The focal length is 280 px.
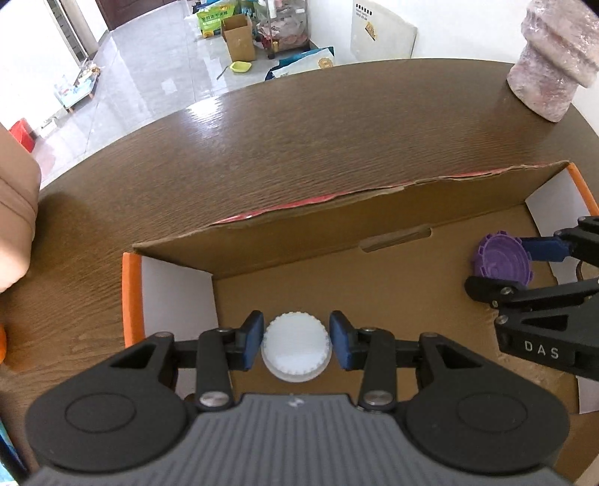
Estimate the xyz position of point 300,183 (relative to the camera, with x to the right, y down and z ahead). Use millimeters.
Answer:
(2, -53, 221)

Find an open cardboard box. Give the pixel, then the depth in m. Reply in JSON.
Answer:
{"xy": [337, 224], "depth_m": 0.157}

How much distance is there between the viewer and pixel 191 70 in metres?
1.565

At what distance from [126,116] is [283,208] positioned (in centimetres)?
193.6

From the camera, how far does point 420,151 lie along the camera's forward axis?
0.230m

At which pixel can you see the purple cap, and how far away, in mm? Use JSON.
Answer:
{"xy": [502, 261], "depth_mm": 162}

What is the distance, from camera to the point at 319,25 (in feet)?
4.032

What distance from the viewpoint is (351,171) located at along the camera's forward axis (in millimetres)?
224

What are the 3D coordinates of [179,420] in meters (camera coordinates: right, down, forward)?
(-0.026, 0.037, 0.049)

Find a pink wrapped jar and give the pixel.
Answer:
(550, 59)

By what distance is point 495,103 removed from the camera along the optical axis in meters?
0.263

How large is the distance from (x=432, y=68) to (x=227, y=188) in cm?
31.7

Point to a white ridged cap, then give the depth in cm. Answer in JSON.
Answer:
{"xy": [297, 346], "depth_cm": 15.7}

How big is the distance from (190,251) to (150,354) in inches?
2.96

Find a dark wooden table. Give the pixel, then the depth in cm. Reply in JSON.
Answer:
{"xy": [300, 141], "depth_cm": 23.9}

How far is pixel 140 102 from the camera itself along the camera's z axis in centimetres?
148.5

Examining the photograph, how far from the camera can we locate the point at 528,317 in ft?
0.312

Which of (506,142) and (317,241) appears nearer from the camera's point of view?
(317,241)

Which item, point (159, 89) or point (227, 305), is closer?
point (227, 305)

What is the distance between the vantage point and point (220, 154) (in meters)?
0.239

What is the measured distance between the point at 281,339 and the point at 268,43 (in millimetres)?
1911

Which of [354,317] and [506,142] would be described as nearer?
[354,317]
